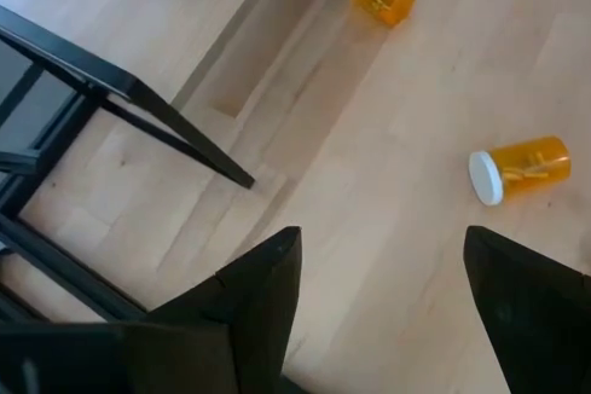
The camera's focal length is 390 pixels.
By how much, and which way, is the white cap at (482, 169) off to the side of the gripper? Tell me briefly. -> Best guess: 99 millimetres right.
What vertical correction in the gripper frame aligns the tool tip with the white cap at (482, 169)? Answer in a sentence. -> Move the gripper 41 millimetres down.
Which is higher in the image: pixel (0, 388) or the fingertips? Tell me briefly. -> In the image, the fingertips appear higher than pixel (0, 388).
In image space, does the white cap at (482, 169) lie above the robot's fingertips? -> Yes.
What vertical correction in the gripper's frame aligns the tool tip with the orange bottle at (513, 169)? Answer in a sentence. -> The gripper should go 39 millimetres down.
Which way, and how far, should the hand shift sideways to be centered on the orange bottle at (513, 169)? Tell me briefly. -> Something like 121 millimetres right.
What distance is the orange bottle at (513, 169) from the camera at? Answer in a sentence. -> I'd say 302 millimetres.
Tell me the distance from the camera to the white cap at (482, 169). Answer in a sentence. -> It's 308 millimetres away.
